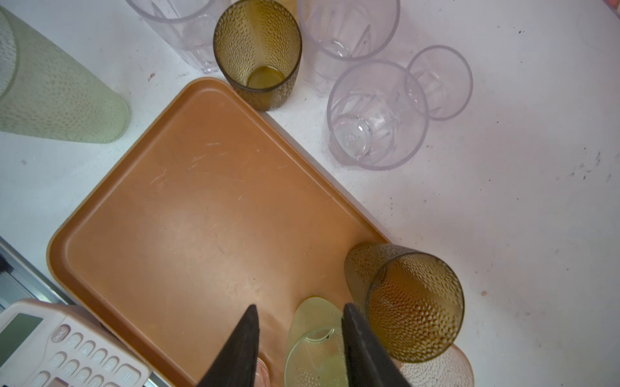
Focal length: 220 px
How far am I from the tray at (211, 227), measured at the fingertips? Reply in plain English.
Answer: Something like 182 mm.
the calculator less than 400 mm from the end effector fingertips
(Y/N)
Answer: Y
